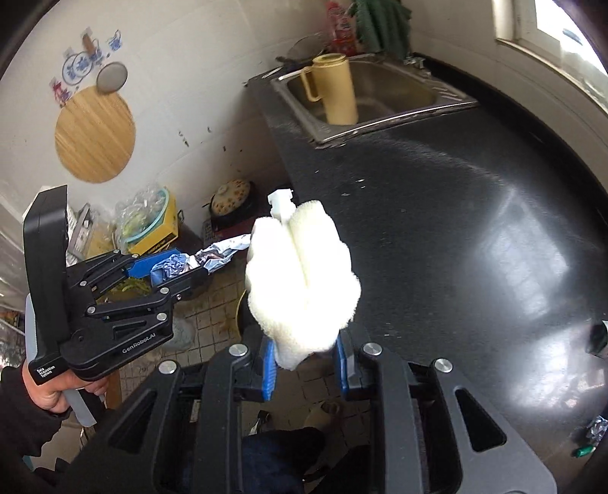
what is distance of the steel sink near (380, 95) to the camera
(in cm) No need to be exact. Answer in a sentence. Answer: Measured from the camera, the steel sink near (380, 95) is 60 cm away.
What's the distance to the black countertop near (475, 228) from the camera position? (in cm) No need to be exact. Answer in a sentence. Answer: From the viewpoint of this photo, the black countertop near (475, 228) is 21 cm away.
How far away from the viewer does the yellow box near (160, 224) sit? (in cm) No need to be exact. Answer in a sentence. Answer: From the lens, the yellow box near (160, 224) is about 82 cm away.
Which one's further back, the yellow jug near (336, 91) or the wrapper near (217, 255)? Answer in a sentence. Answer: Of the pair the yellow jug near (336, 91) and the wrapper near (217, 255), the one farther out is the yellow jug.
